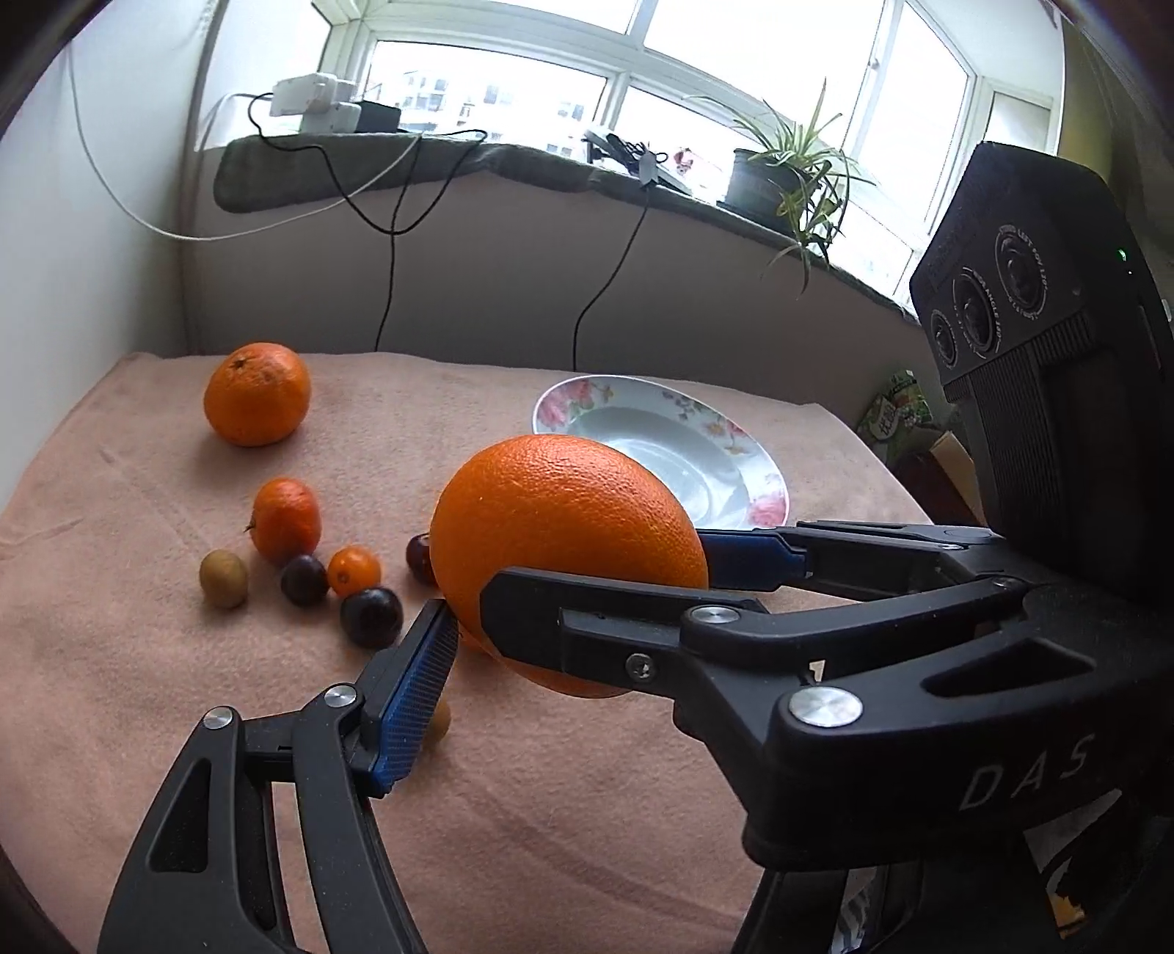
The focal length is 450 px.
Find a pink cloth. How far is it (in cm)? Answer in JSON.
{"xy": [560, 823], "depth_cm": 13.0}
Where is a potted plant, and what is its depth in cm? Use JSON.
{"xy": [792, 187], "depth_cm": 44.0}
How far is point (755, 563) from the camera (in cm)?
12.6
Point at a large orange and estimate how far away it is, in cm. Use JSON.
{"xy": [540, 501], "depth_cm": 9.5}
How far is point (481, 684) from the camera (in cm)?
16.8
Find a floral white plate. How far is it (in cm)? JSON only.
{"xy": [715, 468], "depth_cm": 32.3}
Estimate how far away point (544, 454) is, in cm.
10.4
